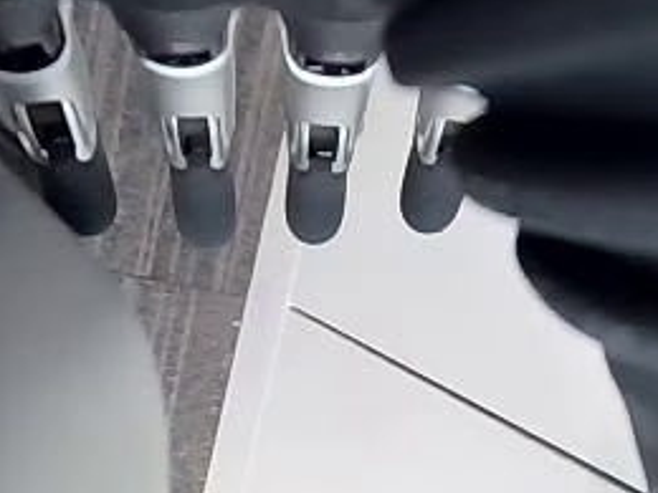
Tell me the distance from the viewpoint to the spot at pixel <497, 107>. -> 6.5 cm
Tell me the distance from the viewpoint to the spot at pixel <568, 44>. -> 5.3 cm
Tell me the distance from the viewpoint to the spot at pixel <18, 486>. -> 8.5 cm
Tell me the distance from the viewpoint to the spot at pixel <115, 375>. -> 10.9 cm
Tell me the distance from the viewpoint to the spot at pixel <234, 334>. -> 73.5 cm
